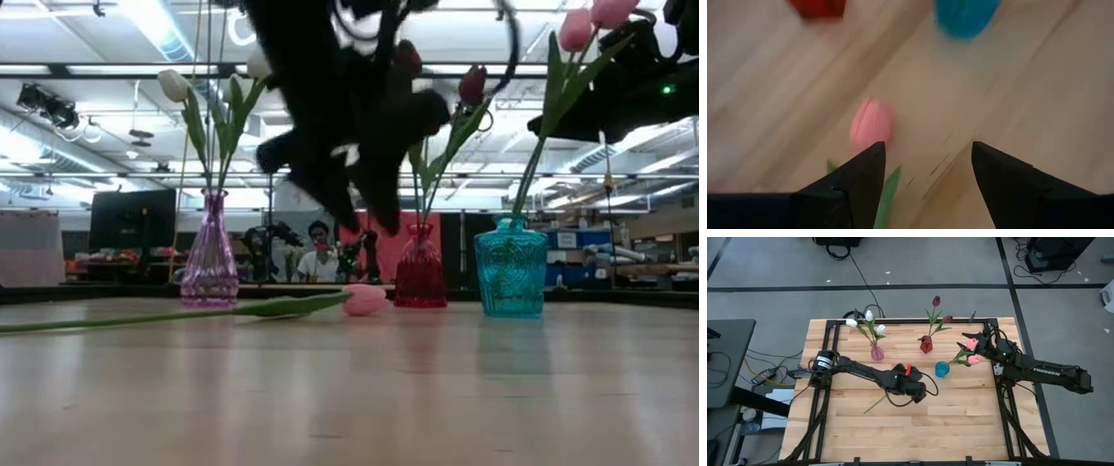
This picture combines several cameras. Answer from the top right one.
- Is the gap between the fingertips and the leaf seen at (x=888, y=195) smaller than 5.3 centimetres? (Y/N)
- N
